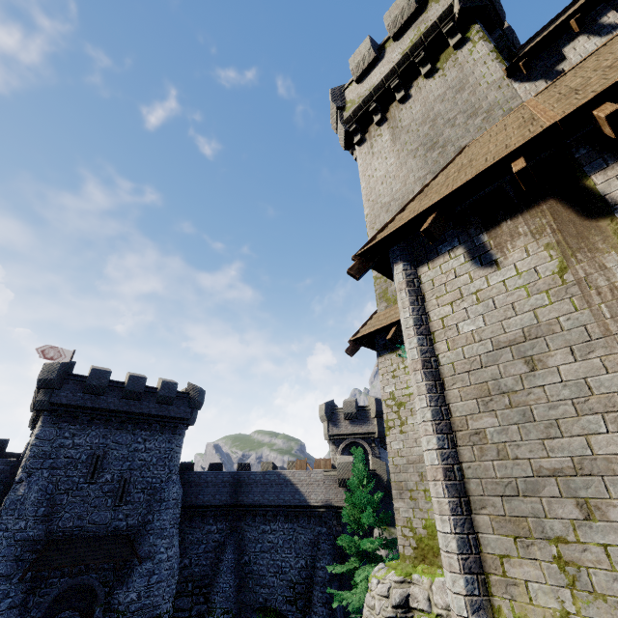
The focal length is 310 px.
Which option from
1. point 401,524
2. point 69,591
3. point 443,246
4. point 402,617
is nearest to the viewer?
point 443,246

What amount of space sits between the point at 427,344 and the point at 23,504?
84.9 feet

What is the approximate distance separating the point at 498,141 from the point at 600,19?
5.57 meters

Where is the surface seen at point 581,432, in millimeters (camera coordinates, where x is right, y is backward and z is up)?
(2909, -3295, -1313)

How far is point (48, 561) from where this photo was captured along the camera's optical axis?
1809cm

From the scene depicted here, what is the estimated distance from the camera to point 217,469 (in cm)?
3172

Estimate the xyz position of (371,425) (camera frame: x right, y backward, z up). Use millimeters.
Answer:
(6132, -30422, -11456)

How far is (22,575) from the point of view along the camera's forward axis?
1705cm

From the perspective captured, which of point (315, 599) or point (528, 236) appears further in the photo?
point (315, 599)

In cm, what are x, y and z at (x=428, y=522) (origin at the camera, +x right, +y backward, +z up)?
(269, -698, -483)

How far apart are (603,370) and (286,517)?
28.4 m

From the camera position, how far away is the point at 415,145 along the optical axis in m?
11.4

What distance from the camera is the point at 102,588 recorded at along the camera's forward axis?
64.3 feet

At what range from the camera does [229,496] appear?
1076 inches

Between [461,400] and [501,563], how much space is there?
1802 millimetres

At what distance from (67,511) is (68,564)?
293 cm

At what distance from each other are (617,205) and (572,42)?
743cm

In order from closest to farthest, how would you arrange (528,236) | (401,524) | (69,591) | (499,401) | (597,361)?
(597,361) < (499,401) < (528,236) < (401,524) < (69,591)

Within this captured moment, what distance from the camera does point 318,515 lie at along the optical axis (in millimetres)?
24828

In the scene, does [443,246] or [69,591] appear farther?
[69,591]

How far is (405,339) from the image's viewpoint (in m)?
5.31

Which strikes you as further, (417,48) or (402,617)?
(417,48)

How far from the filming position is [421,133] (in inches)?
447
